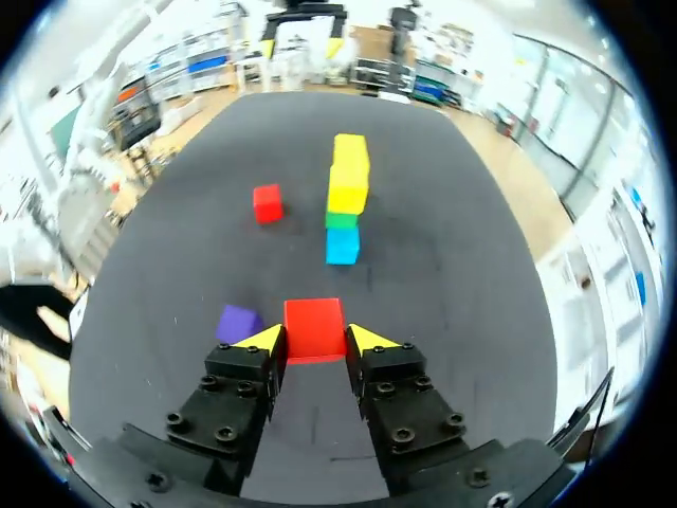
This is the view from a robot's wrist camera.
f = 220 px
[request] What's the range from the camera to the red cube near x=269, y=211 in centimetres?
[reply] 25.5 cm
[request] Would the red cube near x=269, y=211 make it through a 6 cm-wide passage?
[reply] yes
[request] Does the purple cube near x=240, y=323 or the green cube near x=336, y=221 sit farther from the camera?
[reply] the green cube
